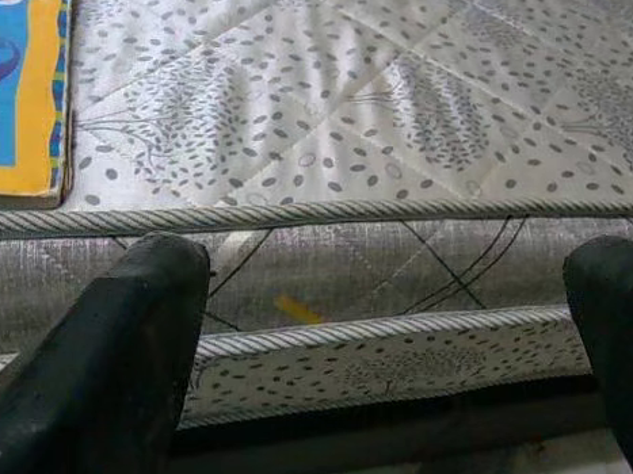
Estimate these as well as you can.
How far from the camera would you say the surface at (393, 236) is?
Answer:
About 0.298 meters.
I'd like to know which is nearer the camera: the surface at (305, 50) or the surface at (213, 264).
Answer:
Pretty sure it's the surface at (213, 264).
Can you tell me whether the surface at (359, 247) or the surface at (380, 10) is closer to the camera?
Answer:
Looks like the surface at (359, 247).
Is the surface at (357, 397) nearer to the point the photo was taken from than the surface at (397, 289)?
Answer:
no
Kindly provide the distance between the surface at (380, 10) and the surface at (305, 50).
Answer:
Around 0.087 meters, point to point.
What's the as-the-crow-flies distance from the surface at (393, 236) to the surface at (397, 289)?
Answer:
approx 0.033 meters
